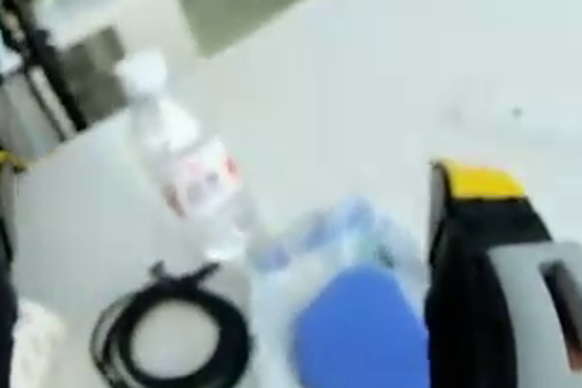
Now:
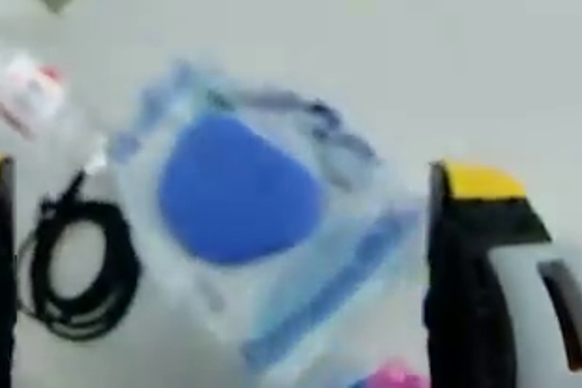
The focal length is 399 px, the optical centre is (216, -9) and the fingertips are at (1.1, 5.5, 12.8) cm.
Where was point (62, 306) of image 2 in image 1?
[147, 381]
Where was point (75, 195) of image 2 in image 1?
[199, 282]
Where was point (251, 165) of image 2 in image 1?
[396, 334]
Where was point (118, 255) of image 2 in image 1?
[225, 355]
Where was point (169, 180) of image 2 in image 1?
[309, 315]
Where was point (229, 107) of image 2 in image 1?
[391, 266]
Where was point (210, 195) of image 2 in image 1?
[345, 345]
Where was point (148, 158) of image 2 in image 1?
[294, 283]
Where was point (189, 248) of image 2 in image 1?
[306, 384]
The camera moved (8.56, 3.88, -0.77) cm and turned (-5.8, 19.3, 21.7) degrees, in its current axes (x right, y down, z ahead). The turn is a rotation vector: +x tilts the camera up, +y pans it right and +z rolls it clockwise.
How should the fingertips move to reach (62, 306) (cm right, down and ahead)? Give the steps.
In image 1: (147, 381)
Lens distortion: too large to triangulate
Depth by eye ≈ 18.1 cm
Right of the camera ≈ -9.8 cm
Down from the camera ≈ 20.2 cm
Offset = (right, down, depth) - fingertips = (-9.8, 20.2, 18.1) - (1.1, 5.5, 12.8) = (-10.9, 14.7, 5.3) cm
Would the fingertips close on that exact spot? no
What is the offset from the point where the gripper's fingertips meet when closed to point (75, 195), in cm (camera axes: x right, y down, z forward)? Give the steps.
In image 1: (199, 282)
Lens distortion: too large to triangulate
Depth by eye ≈ 25.3 cm
Right of the camera ≈ -10.4 cm
Down from the camera ≈ 15.1 cm
Offset = (right, down, depth) - fingertips = (-10.4, 15.1, 25.3) - (1.1, 5.5, 12.8) = (-11.5, 9.6, 12.5) cm
Would the fingertips close on that exact spot? no
